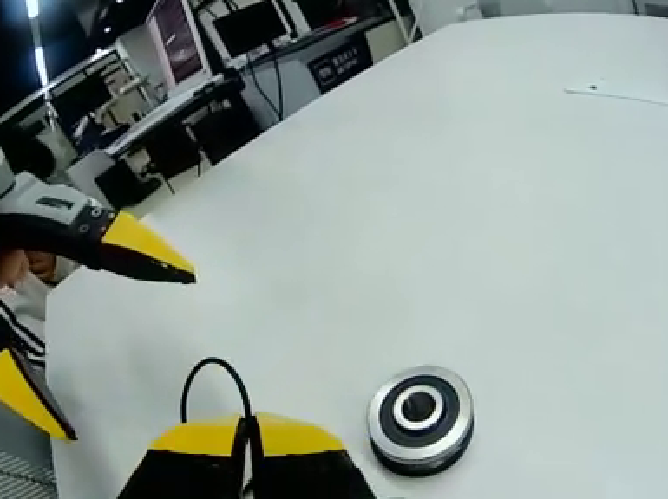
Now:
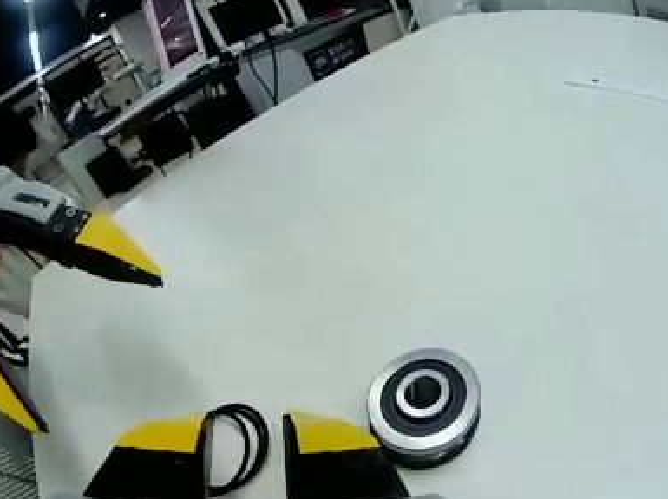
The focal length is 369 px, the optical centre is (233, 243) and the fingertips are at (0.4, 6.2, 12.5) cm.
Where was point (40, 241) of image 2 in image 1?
[66, 244]
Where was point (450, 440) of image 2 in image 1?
[444, 450]
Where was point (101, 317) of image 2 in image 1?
[122, 325]
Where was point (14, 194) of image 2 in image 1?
[37, 198]
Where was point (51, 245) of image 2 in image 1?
[76, 246]
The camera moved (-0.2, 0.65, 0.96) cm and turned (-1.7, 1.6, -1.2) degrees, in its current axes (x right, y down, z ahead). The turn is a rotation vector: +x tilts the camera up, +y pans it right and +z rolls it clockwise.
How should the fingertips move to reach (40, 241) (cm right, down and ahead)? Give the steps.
Same point in image 1: (66, 244)
Lens distortion: too large to triangulate
Depth by eye ≈ 18.0 cm
Right of the camera ≈ -10.4 cm
Down from the camera ≈ -0.1 cm
Offset = (right, down, depth) - fingertips = (-10.4, -0.1, 18.0) - (0.4, 6.2, 12.5) = (-10.8, -6.3, 5.5) cm
Between the fingers? no
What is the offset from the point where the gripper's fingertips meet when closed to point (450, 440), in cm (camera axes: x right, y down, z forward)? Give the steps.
Same point in image 1: (444, 450)
Lens distortion: significant, but it mostly cancels in the depth
Without the rotation = (444, 450) rotated by (1.7, -1.6, 1.2) degrees = (423, 437)
Shift in x = 423 - 450 = -27 px
Pixels from centre = 423 - 233 = 190 px
Depth = (focal length · move right - pixels from centre · move ahead) / shift = (369 · (-0.2) - 190 · 0.96) / (-27) = (-73.8 - 182.4) / (-27) = -256.2 / (-27) = 9.5 cm
Right of the camera ≈ 7.3 cm
Down from the camera ≈ 6.6 cm
Offset = (right, down, depth) - fingertips = (7.3, 6.6, 9.5) - (0.4, 6.2, 12.5) = (6.9, 0.4, -3.0) cm
Between the fingers? no
